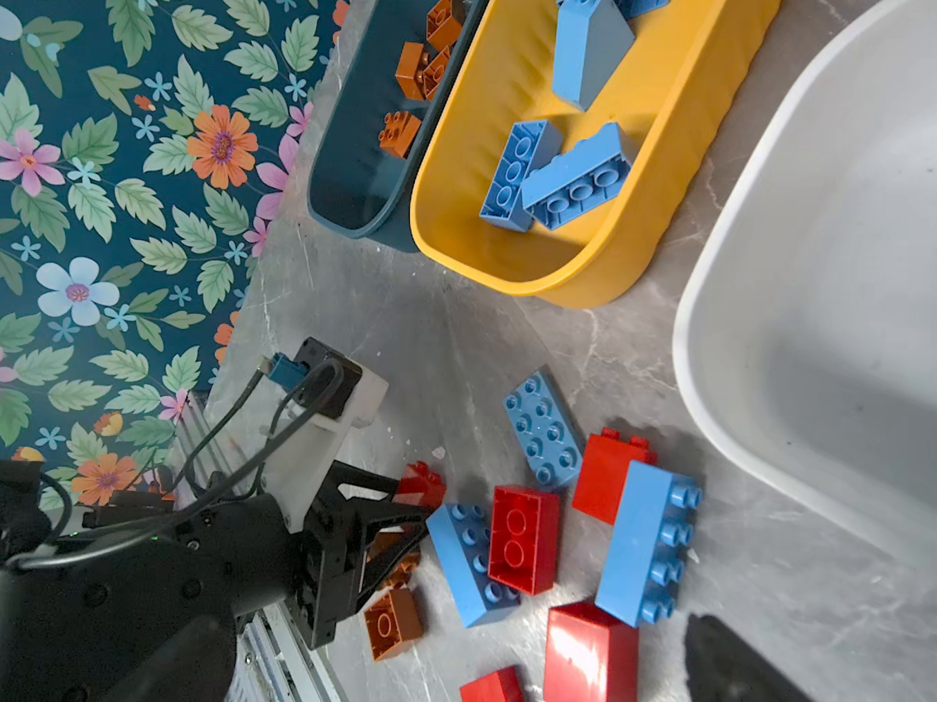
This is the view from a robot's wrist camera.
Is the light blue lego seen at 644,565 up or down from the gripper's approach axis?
It's down in the gripper's frame.
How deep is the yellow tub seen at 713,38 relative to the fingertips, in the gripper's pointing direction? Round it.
17 cm.
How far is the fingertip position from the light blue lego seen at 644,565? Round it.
Looks like 14 cm.
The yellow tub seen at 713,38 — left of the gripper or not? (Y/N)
N.
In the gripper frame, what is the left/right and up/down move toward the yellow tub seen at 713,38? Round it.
The gripper should go 11 cm to the right and 12 cm up.
